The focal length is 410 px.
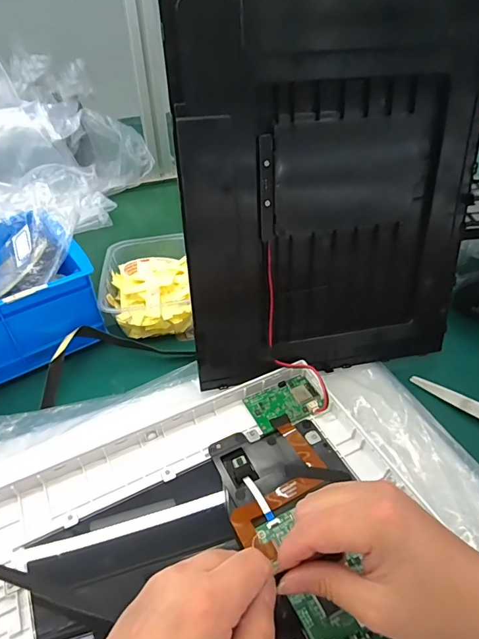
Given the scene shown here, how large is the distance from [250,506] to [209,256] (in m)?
0.188

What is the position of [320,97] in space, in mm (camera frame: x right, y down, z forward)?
(57, -156, 296)

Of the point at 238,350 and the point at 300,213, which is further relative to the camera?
the point at 238,350

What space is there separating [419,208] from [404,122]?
69 millimetres

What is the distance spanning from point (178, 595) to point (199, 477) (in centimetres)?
14.0

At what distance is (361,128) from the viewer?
0.313 m

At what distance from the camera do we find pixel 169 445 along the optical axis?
0.334m

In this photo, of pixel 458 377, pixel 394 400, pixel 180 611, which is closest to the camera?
pixel 180 611

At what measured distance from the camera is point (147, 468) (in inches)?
12.56

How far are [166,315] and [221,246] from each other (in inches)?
5.64

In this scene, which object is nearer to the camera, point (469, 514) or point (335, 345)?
point (469, 514)

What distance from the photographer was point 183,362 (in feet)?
1.346

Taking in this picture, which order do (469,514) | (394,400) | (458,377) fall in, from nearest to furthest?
(469,514), (394,400), (458,377)

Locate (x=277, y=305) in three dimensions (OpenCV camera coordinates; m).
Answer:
(0.033, -0.011, 0.356)

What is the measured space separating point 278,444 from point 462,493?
0.461 feet

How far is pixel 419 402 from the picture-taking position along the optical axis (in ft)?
1.220

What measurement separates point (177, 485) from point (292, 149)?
264 mm

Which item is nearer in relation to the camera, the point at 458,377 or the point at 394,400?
the point at 394,400

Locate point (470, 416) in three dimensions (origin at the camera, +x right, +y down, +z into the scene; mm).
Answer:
(206, 87, 371)

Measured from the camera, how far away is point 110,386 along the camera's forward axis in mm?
396

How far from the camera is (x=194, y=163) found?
289 mm

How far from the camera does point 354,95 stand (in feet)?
0.987

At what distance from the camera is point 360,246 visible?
0.355 m
